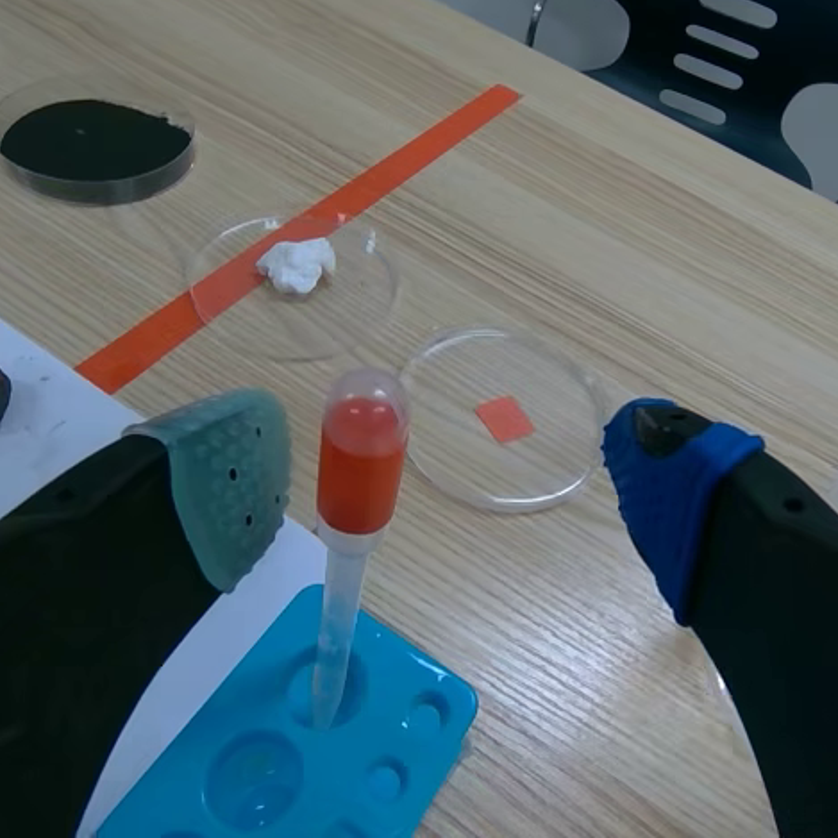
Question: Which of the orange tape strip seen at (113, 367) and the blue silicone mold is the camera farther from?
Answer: The orange tape strip.

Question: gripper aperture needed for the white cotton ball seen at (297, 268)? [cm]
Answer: About 2.3 cm.

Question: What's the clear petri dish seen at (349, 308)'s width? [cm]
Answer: About 9.1 cm.

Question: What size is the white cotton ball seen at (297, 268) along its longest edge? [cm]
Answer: About 3.3 cm.

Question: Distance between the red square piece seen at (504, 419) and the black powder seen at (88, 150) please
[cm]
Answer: About 24.4 cm.

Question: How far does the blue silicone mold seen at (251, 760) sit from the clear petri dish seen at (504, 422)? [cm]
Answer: About 17.6 cm.

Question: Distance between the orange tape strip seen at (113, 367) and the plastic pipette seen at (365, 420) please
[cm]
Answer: About 22.4 cm.

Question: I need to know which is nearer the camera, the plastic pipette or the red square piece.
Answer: The plastic pipette.

